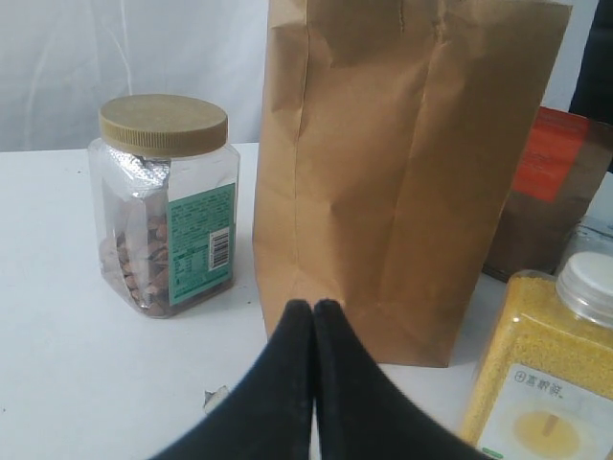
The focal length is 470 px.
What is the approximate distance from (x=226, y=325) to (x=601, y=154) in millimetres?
368

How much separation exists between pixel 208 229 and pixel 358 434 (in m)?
0.331

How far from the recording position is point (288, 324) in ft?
0.328

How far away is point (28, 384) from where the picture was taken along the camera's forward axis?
1.051 feet

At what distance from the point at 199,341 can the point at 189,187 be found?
0.406 feet

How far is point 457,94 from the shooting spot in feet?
0.871

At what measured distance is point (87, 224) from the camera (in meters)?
0.512

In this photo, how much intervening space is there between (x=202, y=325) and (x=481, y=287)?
286 mm

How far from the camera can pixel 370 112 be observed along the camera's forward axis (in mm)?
275

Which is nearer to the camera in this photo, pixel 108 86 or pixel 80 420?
pixel 80 420

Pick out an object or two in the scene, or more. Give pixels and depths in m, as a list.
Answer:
- bag [412,172]: 0.289 m

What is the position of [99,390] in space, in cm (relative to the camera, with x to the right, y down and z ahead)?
(-14.0, 12.3, 32.3)

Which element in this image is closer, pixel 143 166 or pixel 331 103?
pixel 331 103

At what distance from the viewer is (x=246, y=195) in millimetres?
608

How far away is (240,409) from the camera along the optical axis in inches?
2.80

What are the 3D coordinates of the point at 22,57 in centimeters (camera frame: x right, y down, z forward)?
(-40.8, -21.9, 68.8)

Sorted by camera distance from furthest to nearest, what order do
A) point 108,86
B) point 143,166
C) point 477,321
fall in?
point 108,86 > point 477,321 > point 143,166

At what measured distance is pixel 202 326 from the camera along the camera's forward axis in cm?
39.1
